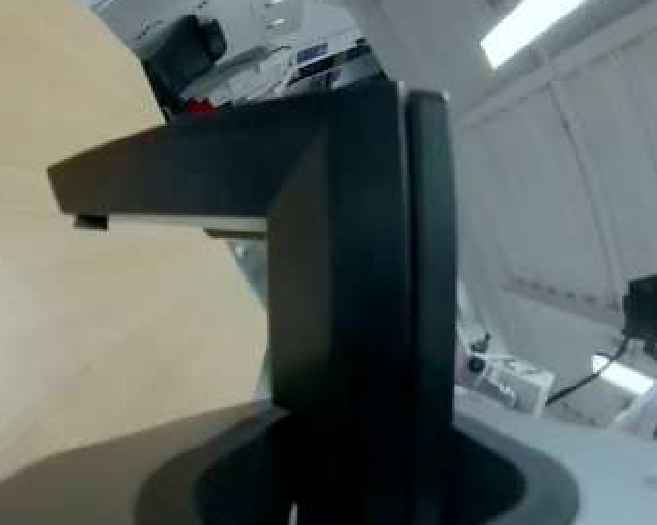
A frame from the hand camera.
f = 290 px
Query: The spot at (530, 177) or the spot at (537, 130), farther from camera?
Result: the spot at (530, 177)
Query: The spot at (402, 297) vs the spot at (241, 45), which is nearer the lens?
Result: the spot at (402, 297)
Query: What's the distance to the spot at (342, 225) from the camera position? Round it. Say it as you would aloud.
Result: seven centimetres
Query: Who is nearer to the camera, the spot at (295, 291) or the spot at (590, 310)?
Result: the spot at (295, 291)
